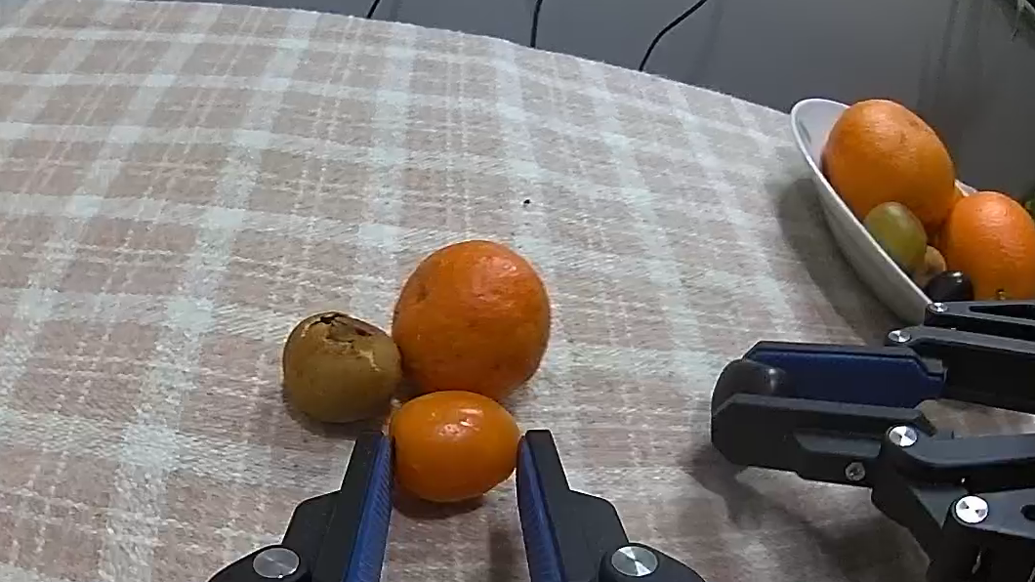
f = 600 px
Width-wise, the small yellow-brown fruit at pixel (x=339, y=361) comes in at 3 centimetres.
